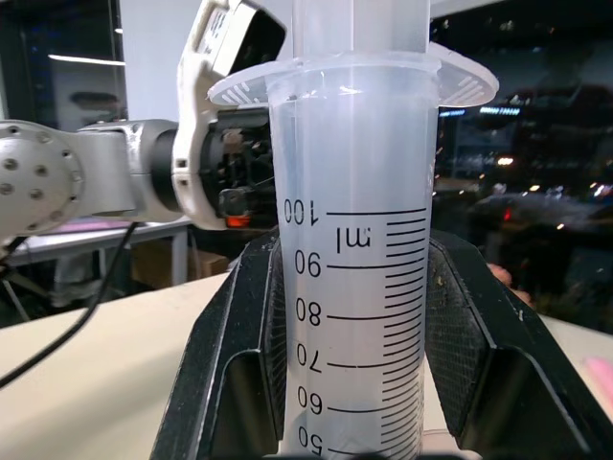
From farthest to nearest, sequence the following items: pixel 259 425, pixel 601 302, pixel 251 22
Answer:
pixel 601 302
pixel 251 22
pixel 259 425

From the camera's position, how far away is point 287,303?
0.079 meters

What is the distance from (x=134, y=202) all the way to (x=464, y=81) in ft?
0.660

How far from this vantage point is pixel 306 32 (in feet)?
0.237

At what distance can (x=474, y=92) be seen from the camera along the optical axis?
84 millimetres

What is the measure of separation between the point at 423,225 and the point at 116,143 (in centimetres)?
20.2

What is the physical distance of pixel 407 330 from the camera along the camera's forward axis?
0.249 feet

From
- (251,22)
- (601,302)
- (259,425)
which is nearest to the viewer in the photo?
(259,425)

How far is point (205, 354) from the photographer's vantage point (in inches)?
2.37

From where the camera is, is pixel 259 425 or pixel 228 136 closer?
pixel 259 425

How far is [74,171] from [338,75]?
188 millimetres

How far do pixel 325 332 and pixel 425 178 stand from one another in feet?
0.117

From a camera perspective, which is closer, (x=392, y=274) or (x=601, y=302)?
(x=392, y=274)

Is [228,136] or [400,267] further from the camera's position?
[228,136]

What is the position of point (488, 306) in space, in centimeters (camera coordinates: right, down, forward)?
(3.2, 1.3, 6.3)

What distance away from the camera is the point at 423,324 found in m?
0.079

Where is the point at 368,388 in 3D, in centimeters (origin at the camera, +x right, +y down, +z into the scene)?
(1.4, 3.2, 7.6)

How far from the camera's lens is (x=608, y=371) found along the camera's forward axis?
44.0 centimetres

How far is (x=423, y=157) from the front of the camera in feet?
0.231

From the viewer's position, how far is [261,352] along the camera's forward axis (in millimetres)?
60

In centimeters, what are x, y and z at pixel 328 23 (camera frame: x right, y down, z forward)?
(0.5, -3.8, 6.9)

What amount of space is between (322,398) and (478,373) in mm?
33
